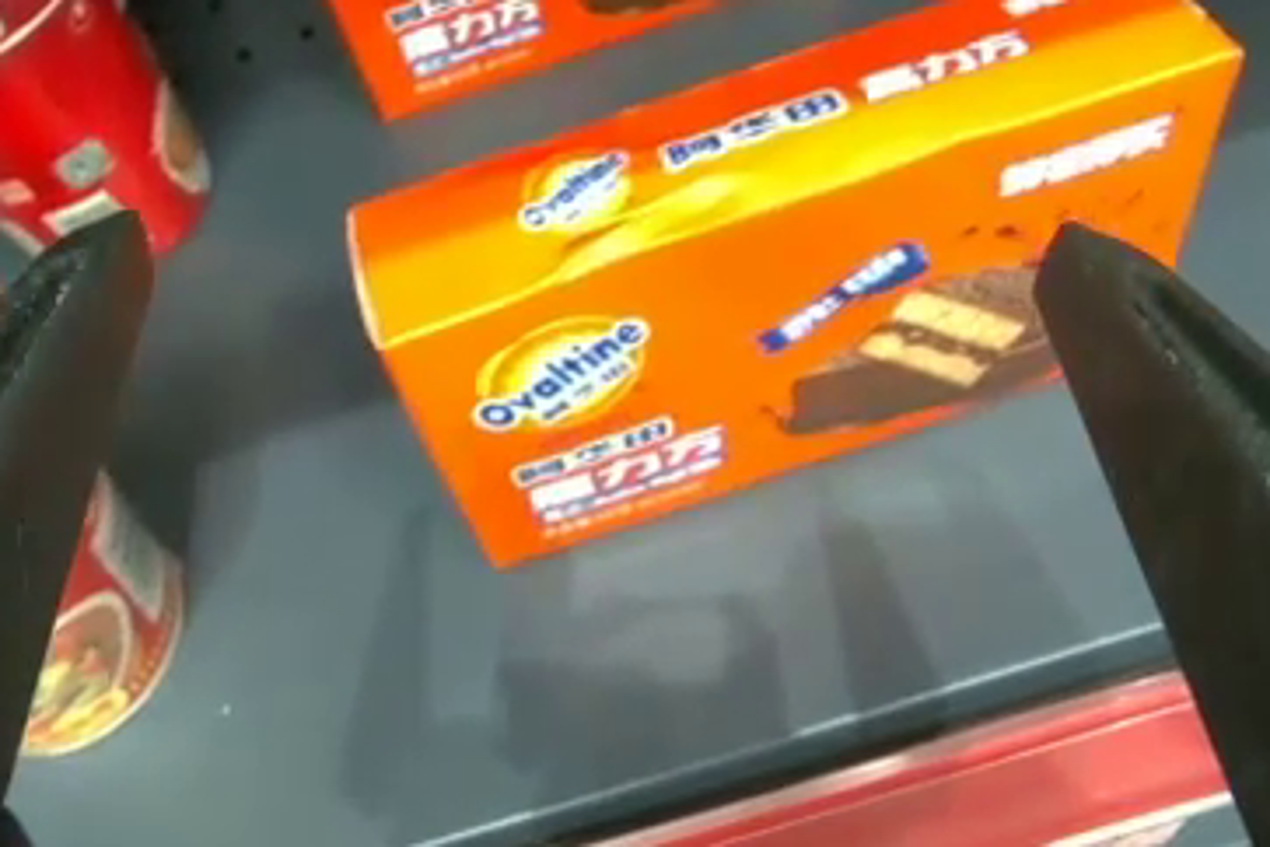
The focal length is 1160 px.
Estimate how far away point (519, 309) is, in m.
0.223
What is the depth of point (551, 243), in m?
0.224
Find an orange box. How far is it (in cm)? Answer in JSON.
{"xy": [694, 295], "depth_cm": 23.3}
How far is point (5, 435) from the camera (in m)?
0.089
